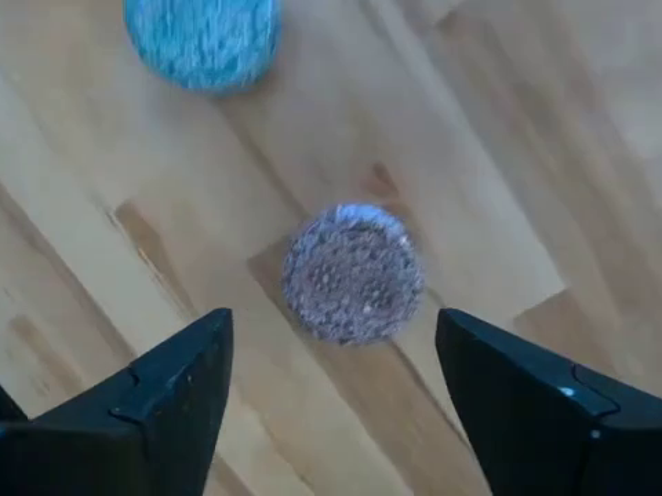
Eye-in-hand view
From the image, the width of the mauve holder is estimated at 2.4 inches.
